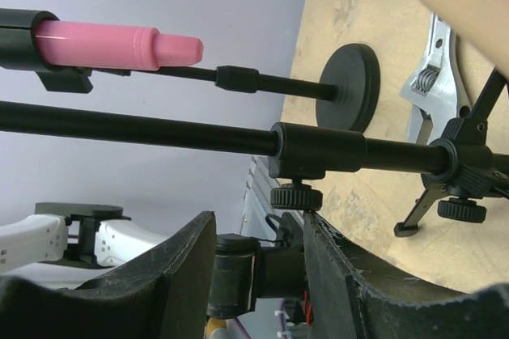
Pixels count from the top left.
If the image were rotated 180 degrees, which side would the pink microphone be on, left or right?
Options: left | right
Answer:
right
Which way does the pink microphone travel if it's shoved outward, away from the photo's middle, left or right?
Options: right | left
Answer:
left
